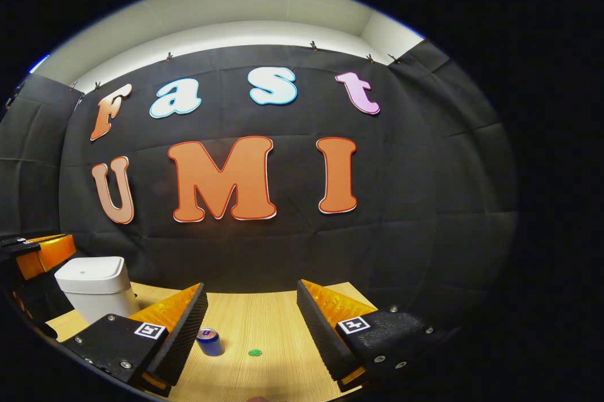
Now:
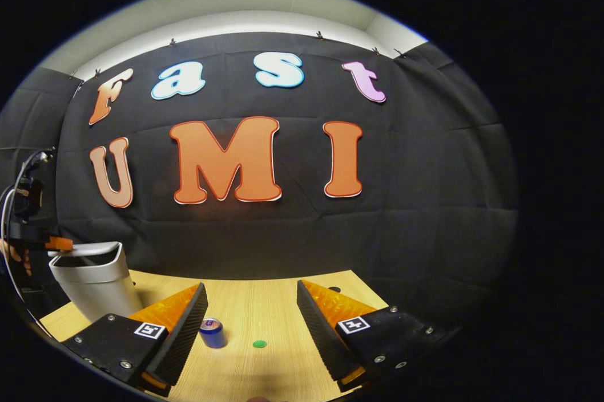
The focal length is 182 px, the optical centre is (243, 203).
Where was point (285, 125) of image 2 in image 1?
[278, 144]
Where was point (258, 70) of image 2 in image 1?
[252, 88]
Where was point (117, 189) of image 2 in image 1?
[118, 206]
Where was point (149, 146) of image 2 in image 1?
[149, 165]
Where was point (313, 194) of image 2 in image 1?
[307, 211]
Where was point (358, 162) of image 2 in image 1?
[352, 178]
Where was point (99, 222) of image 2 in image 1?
[102, 236]
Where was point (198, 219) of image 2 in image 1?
[197, 236]
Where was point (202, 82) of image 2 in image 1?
[198, 100]
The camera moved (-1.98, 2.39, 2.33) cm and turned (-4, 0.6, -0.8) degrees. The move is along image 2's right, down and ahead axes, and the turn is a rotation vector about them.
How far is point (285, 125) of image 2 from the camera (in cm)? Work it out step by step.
Same point in image 1: (278, 144)
Lens distortion: too large to triangulate
Estimated depth ~ 53.1 cm
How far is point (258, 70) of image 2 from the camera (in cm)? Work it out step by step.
Same point in image 1: (252, 88)
Lens distortion: too large to triangulate
Estimated depth ~ 50.1 cm
